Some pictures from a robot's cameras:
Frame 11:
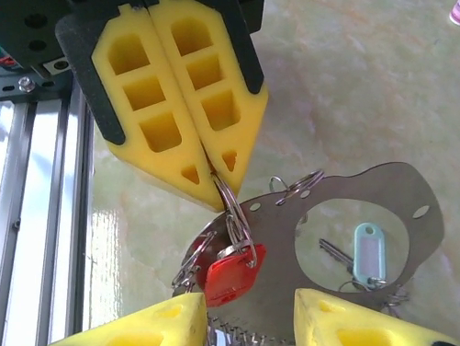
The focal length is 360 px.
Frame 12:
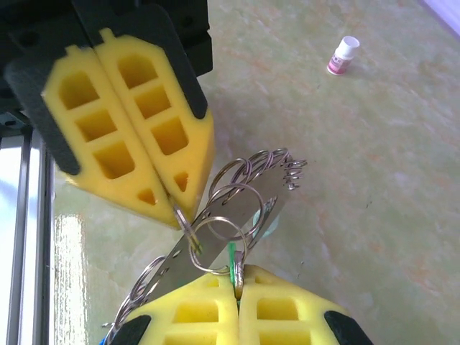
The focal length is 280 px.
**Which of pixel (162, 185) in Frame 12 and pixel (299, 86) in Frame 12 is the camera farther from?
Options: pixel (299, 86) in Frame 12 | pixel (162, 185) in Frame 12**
pixel (299, 86) in Frame 12

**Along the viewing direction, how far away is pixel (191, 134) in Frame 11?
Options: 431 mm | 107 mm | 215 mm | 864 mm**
107 mm

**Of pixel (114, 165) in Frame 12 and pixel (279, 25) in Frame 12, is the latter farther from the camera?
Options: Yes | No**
Yes

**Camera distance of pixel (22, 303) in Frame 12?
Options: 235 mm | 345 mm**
235 mm

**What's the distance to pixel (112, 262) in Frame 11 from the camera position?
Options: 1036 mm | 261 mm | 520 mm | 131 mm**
261 mm

